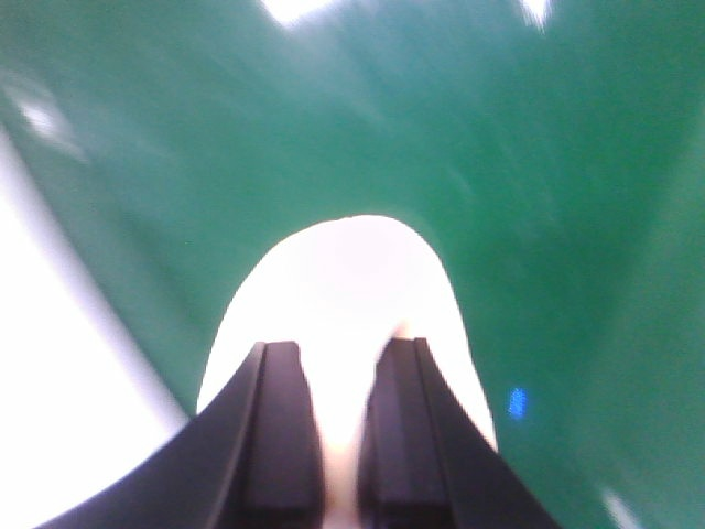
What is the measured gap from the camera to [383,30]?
241 millimetres

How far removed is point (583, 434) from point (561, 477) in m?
0.022

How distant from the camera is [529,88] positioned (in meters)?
0.240

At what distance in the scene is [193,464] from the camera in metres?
0.074

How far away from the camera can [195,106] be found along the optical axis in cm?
24.6

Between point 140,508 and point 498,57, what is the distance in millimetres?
227

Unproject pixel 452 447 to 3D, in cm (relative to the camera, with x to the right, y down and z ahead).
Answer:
(1.6, 3.1, 8.1)

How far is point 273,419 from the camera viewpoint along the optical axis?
0.089 m

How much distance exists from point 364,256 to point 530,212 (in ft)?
0.477

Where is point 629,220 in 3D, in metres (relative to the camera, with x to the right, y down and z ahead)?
(0.129, -0.009, 0.244)

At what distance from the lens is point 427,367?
0.100 meters

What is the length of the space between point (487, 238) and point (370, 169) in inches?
2.43

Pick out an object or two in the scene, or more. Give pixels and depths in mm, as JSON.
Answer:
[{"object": "cream ball", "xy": [343, 277], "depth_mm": 120}]

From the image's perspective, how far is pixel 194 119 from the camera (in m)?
0.246

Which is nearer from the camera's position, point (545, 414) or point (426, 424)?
point (426, 424)

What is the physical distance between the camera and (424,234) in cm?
24.9

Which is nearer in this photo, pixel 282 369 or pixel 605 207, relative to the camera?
pixel 282 369
